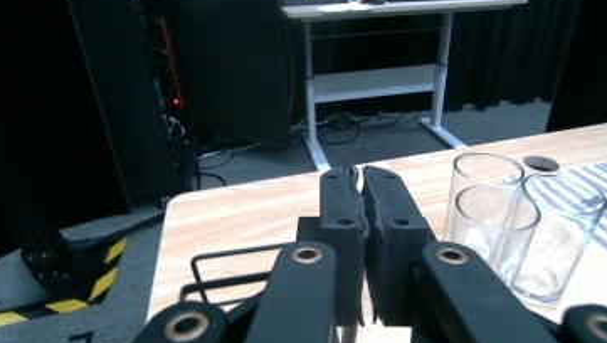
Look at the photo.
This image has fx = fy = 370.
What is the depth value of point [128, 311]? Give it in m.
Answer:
Around 1.147 metres.
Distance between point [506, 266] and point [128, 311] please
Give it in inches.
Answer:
Around 46.2 inches.
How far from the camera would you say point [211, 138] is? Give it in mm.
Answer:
Around 2105 millimetres.
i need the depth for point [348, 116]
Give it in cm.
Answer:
Around 232.6 centimetres.
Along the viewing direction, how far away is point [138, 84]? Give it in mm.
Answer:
Around 1309 millimetres.
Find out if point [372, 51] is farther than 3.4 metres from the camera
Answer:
No.
